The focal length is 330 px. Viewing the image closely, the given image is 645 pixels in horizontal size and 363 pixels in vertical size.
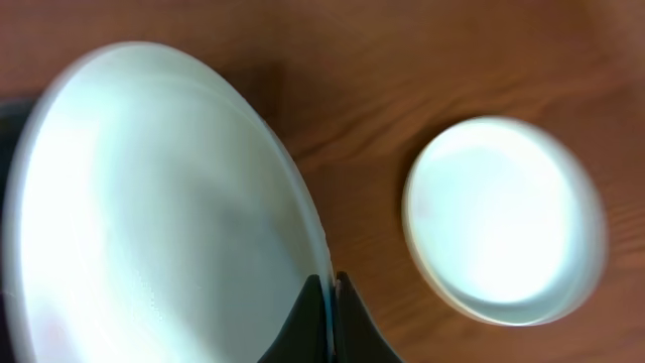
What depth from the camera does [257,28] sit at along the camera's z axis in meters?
0.337

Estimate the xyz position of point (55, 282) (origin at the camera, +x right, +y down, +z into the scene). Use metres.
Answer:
(-0.118, 0.046, 0.145)

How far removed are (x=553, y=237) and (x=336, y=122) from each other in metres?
0.264

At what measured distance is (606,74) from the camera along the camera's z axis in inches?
17.53

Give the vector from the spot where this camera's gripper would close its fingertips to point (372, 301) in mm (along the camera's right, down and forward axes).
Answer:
(46, 72, 191)

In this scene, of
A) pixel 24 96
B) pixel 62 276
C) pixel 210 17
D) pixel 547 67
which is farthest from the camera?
pixel 547 67

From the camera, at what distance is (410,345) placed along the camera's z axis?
28.3 centimetres

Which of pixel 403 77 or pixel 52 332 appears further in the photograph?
pixel 403 77

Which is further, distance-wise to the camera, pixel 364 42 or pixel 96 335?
pixel 364 42

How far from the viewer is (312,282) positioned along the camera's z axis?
8.5cm

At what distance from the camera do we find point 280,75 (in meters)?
0.328

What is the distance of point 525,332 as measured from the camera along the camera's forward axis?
12.24 inches

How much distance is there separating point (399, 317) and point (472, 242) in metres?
0.106

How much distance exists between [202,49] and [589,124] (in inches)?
18.44

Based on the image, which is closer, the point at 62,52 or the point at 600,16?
the point at 62,52

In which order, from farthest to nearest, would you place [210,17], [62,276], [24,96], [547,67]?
[547,67]
[210,17]
[24,96]
[62,276]

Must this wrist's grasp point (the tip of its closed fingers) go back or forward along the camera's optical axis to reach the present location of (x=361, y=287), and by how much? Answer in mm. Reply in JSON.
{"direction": "forward", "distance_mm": 192}

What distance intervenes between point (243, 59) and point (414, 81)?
0.187 meters

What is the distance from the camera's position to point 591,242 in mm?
358

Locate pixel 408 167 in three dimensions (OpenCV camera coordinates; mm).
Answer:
(90, -13, 332)

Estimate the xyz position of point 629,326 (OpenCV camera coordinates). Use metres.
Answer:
(0.324, 0.153, 0.340)

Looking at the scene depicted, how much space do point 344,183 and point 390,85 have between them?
0.418 ft

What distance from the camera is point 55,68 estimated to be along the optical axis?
0.280 m

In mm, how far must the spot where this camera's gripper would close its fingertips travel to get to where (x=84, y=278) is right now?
114

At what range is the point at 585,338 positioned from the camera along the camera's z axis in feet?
1.064

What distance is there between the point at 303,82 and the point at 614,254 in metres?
0.391

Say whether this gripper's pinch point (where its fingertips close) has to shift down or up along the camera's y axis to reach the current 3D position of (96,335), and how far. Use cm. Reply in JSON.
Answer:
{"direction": "down", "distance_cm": 3.4}
